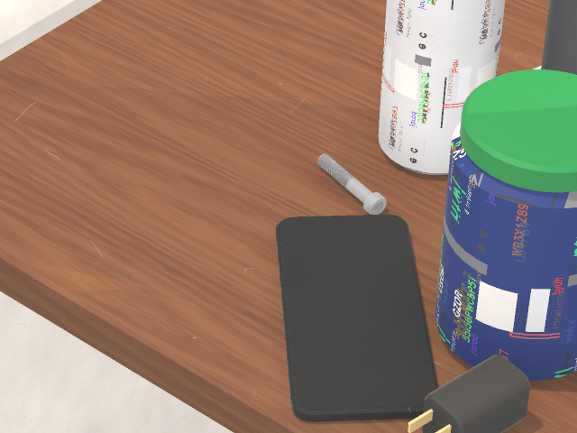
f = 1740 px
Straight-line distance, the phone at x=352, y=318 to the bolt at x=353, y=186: 0.11 meters.
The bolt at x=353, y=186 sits 0.98 meters from the camera.
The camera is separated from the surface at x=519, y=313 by 0.84 meters.
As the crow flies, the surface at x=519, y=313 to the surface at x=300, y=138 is 0.24 meters.
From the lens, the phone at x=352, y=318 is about 0.90 meters away.
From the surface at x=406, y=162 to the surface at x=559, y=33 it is 0.12 meters.
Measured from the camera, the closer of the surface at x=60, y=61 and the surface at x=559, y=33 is the surface at x=559, y=33.
